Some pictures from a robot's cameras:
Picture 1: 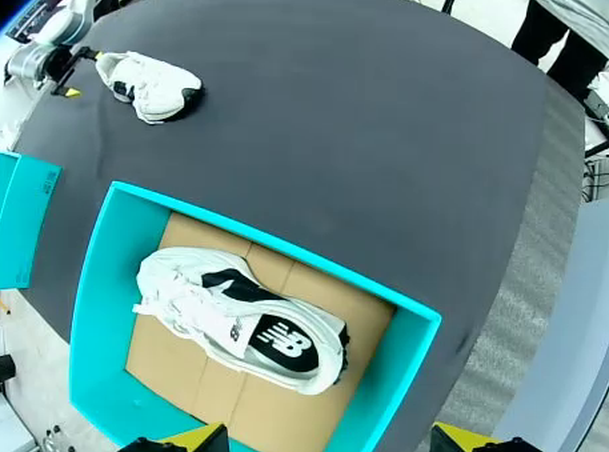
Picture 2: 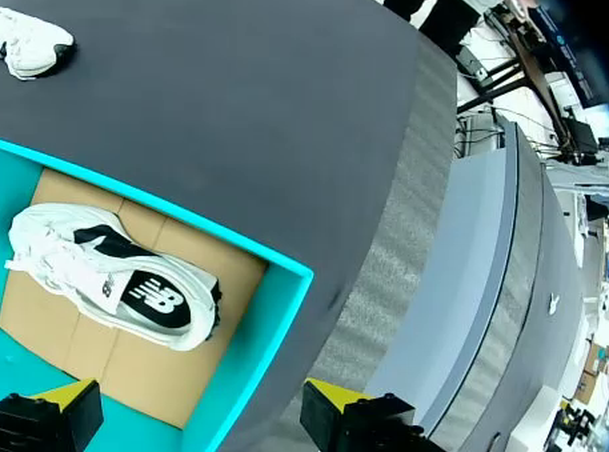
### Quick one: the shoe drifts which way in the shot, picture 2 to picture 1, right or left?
Right.

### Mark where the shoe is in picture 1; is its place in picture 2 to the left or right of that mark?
Left.

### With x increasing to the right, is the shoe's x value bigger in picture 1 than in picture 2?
Yes.

